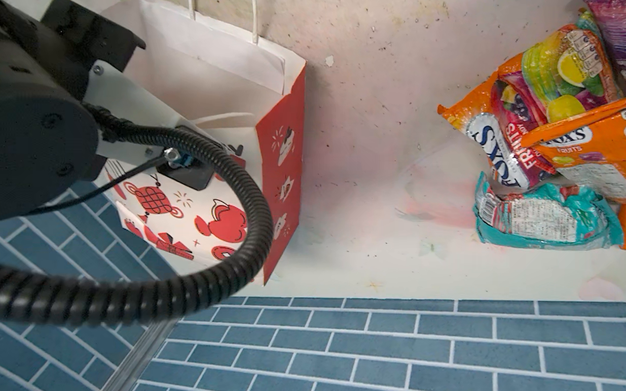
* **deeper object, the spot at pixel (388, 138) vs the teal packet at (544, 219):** The spot at pixel (388, 138).
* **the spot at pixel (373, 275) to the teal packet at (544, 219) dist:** 12.3 in.
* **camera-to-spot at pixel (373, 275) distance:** 22.6 in.
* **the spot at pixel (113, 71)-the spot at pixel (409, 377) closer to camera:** The spot at pixel (113, 71).
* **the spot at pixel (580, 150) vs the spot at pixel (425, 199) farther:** The spot at pixel (425, 199).
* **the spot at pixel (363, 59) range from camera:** 13.9 in.
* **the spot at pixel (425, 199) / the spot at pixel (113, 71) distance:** 13.6 in.
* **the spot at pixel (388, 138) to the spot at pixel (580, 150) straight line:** 7.9 in.
